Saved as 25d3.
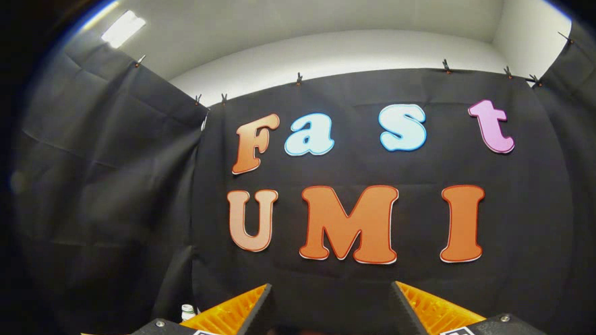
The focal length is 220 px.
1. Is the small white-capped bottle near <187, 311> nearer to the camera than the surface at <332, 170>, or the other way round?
The small white-capped bottle near <187, 311>
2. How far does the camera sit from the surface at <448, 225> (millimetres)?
541 millimetres
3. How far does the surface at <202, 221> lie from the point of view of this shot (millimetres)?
978 millimetres
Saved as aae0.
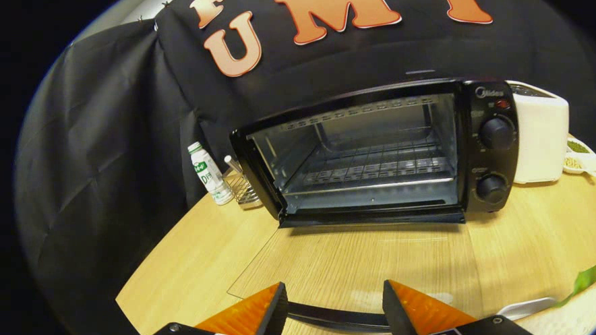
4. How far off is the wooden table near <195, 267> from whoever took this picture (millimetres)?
356 millimetres
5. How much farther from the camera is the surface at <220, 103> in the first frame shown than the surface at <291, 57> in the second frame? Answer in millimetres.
672 millimetres
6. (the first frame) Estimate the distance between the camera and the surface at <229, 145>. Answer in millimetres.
1089 millimetres
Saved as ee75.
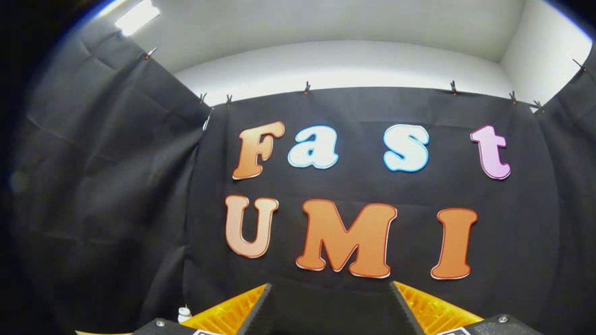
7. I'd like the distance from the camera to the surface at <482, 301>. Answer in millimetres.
395 millimetres
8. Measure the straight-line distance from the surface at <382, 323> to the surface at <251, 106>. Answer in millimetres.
1311 millimetres
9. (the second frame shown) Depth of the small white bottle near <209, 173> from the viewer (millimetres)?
511 millimetres
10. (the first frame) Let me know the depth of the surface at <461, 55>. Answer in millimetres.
1462 millimetres
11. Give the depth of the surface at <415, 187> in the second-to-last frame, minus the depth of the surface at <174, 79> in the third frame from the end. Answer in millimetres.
-2786 millimetres
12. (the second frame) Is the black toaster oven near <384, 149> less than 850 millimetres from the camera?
Yes
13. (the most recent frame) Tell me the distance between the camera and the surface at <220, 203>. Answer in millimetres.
963 millimetres
